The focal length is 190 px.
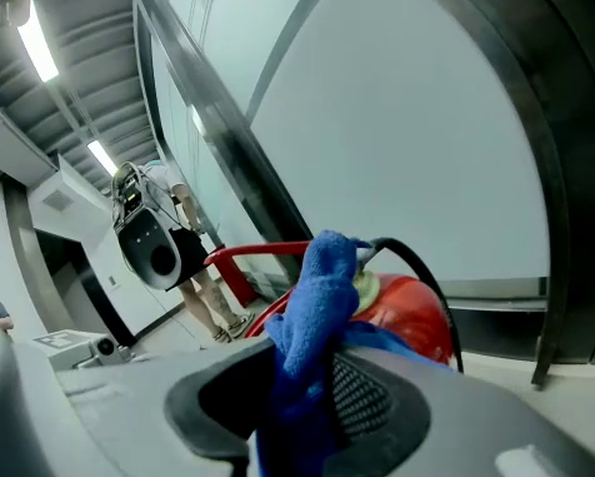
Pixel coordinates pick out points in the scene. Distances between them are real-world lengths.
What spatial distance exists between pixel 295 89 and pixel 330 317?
0.49 m

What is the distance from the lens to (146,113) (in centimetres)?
243.4

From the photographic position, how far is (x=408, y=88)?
0.739 ft

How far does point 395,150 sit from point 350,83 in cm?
15.3

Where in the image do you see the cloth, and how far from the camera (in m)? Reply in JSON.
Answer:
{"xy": [306, 359], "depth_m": 0.081}

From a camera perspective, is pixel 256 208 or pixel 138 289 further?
pixel 138 289

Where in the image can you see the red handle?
(264, 249)

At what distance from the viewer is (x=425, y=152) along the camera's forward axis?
261mm

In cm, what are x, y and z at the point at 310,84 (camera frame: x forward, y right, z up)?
(34.9, 2.6, 33.7)

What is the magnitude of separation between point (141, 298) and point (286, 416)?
514.4 cm

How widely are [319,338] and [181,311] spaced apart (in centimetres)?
490.1

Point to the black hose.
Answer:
(425,279)

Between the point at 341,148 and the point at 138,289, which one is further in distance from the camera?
the point at 138,289

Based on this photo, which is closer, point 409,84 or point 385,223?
point 409,84

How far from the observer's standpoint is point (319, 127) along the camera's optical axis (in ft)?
1.31

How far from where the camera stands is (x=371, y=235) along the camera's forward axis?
1.468ft

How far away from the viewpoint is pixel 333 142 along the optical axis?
0.39m

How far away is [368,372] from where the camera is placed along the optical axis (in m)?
0.06

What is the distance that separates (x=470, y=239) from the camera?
261 mm

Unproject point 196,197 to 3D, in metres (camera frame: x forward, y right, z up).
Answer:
(2.288, -1.315, 0.547)
